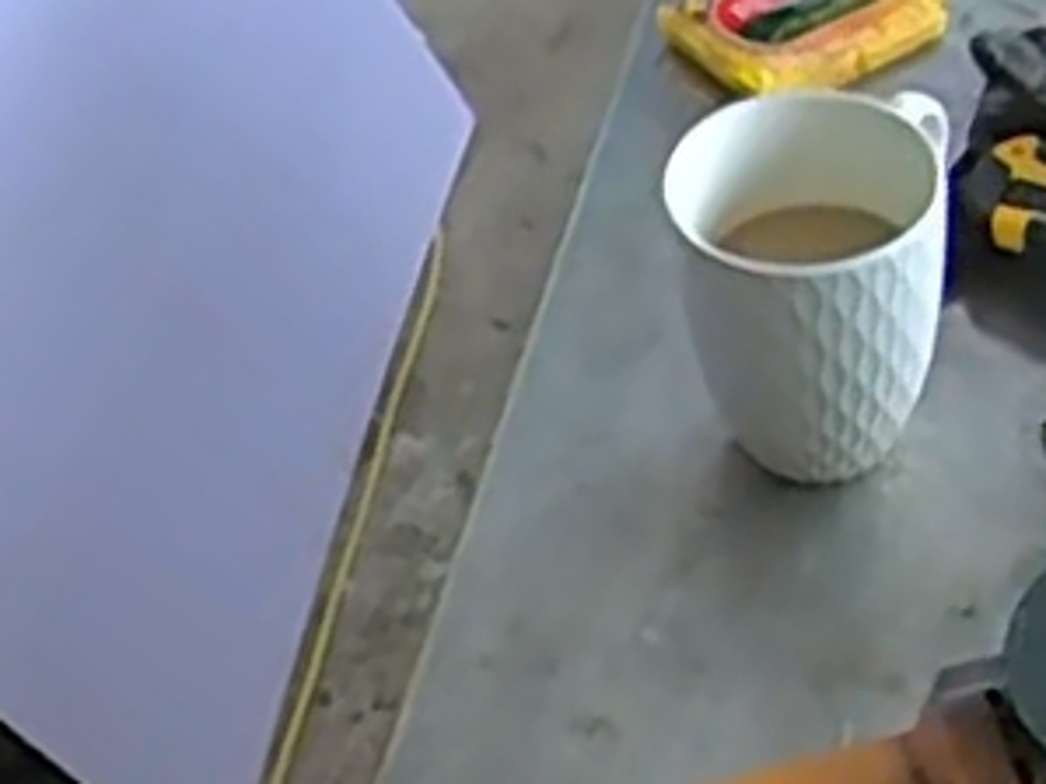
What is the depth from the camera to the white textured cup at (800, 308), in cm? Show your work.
Edges: (805, 90), (805, 486)
Physical span across the view ≈ 12.7 cm
Apparent span = 486 - 90 = 396 px
Focal length ≈ 2000 px
Depth = focal length × physical span / apparent span = 2000 × 12.7 / 396 = 64.1 cm
